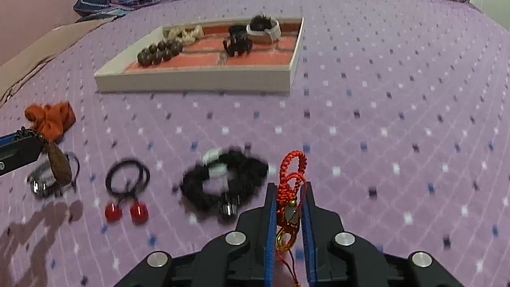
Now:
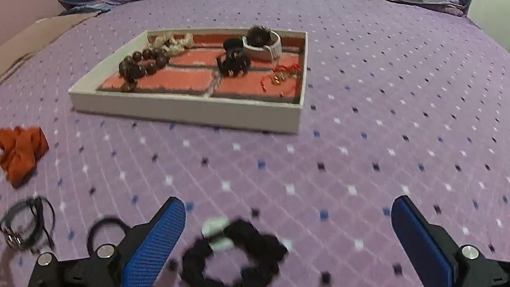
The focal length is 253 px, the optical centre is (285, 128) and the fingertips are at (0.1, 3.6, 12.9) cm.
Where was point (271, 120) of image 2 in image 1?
[266, 82]
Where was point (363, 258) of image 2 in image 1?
[341, 182]
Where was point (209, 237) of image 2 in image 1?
[207, 163]
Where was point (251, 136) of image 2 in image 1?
[249, 97]
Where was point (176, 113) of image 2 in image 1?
[188, 83]
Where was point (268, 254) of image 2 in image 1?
[251, 168]
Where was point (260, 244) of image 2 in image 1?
[246, 162]
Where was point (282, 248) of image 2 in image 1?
[264, 165]
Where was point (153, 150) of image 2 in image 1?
[168, 111]
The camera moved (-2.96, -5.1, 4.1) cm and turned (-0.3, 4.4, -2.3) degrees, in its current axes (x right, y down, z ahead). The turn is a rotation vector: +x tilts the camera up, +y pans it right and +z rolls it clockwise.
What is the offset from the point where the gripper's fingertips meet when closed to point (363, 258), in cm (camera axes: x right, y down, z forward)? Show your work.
Same point in image 1: (341, 182)
Lens distortion: too large to triangulate
Depth ≈ 15.9 cm
Right of the camera ≈ 5.7 cm
Down from the camera ≈ 9.4 cm
Offset = (right, down, depth) − fingertips = (5.7, 9.4, 15.9) − (0.1, 3.6, 12.9) = (5.6, 5.8, 3.0) cm
Between the fingers? no
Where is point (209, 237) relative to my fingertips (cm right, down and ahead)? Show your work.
Same point in image 1: (207, 163)
Lens distortion: too large to triangulate
Depth ≈ 16.0 cm
Right of the camera ≈ -5.4 cm
Down from the camera ≈ 7.6 cm
Offset = (right, down, depth) − fingertips = (-5.4, 7.6, 16.0) − (0.1, 3.6, 12.9) = (-5.5, 4.0, 3.1) cm
Between the fingers? no
